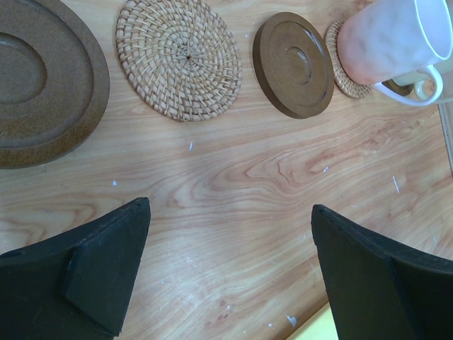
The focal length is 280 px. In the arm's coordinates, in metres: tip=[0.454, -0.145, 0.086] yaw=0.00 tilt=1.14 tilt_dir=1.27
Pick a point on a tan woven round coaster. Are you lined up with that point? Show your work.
Tan woven round coaster: at (178, 52)
Where the gripper would land, going straight down: (179, 210)
Error right in the image ≈ -0.012 m
Error up in the image ≈ 0.121 m
Image right, in the arm's axes = (cos(yaw), sin(yaw)) = (cos(0.00), sin(0.00)) = (1.000, 0.000)
Image up, in the arm's axes = (-sin(yaw), cos(yaw)) = (0.000, 1.000)
Move = error right × image right + error up × image up = -0.012 × (1.000, 0.000) + 0.121 × (0.000, 1.000) = (-0.012, 0.121) m
Target = tip + move = (0.454, -0.145) + (-0.012, 0.121) = (0.442, -0.024) m
Length of the move = √((-0.012)² + 0.121²) = 0.122 m
Lined up (within 0.02 m)? 0.122 ≥ 0.02, so no
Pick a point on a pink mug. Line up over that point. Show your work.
Pink mug: at (395, 38)
Where the gripper would land, going straight down: (179, 210)
Error right in the image ≈ 0.188 m
Error up in the image ≈ 0.175 m
Image right, in the arm's axes = (cos(yaw), sin(yaw)) = (cos(0.00), sin(0.00)) = (1.000, 0.000)
Image up, in the arm's axes = (-sin(yaw), cos(yaw)) = (0.000, 1.000)
Move = error right × image right + error up × image up = 0.188 × (1.000, 0.000) + 0.175 × (0.000, 1.000) = (0.188, 0.175) m
Target = tip + move = (0.454, -0.145) + (0.188, 0.175) = (0.642, 0.030) m
Length of the move = √(0.188² + 0.175²) = 0.257 m
Lined up before moving (within 0.02 m)? 0.257 ≥ 0.02, so no
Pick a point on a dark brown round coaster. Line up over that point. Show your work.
Dark brown round coaster: at (291, 58)
Where the gripper would land, going straight down: (179, 210)
Error right in the image ≈ 0.110 m
Error up in the image ≈ 0.160 m
Image right, in the arm's axes = (cos(yaw), sin(yaw)) = (cos(0.00), sin(0.00)) = (1.000, 0.000)
Image up, in the arm's axes = (-sin(yaw), cos(yaw)) = (0.000, 1.000)
Move = error right × image right + error up × image up = 0.110 × (1.000, 0.000) + 0.160 × (0.000, 1.000) = (0.110, 0.160) m
Target = tip + move = (0.454, -0.145) + (0.110, 0.160) = (0.564, 0.015) m
Length of the move = √(0.110² + 0.160²) = 0.194 m
Lined up before moving (within 0.02 m)? 0.194 ≥ 0.02, so no
